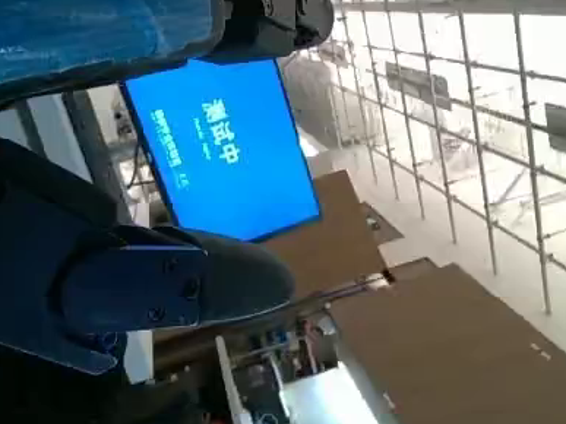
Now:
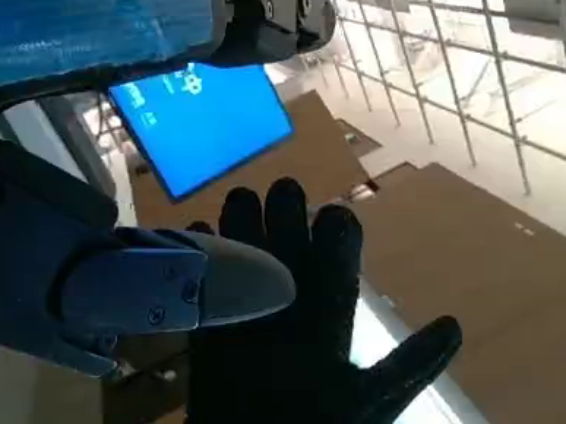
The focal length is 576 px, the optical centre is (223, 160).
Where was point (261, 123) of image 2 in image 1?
[289, 198]
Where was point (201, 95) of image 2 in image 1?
[236, 164]
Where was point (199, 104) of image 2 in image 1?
[233, 171]
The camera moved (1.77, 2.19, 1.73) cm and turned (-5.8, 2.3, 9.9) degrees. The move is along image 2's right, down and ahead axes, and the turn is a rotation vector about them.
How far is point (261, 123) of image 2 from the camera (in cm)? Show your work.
In image 1: (289, 198)
Lens distortion: small
Without the rotation = (289, 198) rotated by (5.8, -2.3, -9.9) degrees = (266, 130)
Parallax in y = 130 - 123 = 7 px, too small to triangulate
Estimated depth ≈ 132.9 cm
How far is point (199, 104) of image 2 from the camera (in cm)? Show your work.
In image 1: (233, 171)
Lens distortion: small
Without the rotation = (233, 171) rotated by (5.8, -2.3, -9.9) degrees = (207, 113)
Parallax in y = 113 - 104 = 9 px, too small to triangulate
Estimated depth ≈ 127.8 cm
